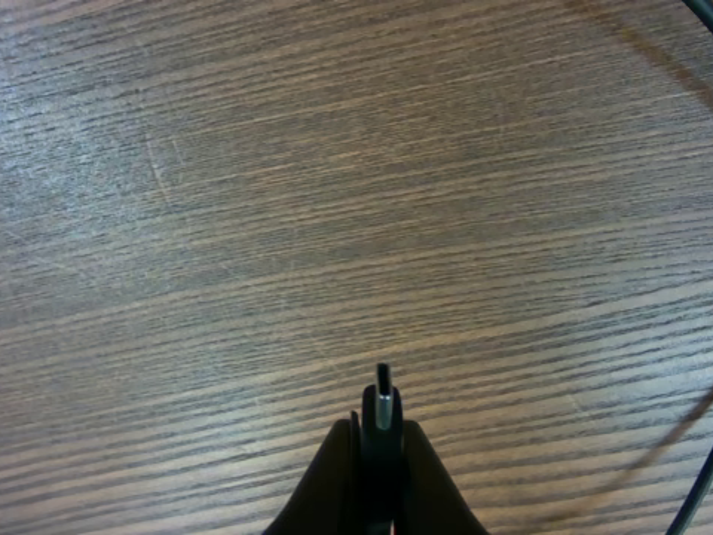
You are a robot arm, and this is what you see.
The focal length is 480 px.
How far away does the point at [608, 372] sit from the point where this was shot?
15.7 cm.
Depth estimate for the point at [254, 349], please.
16.3 cm.
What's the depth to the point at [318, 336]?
16.0 cm.
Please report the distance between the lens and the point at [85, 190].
15.1 cm.
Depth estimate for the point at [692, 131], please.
13.4 cm.
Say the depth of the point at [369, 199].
14.6 cm.
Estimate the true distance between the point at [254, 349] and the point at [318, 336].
2.2 cm.
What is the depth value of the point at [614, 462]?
16.7 cm.
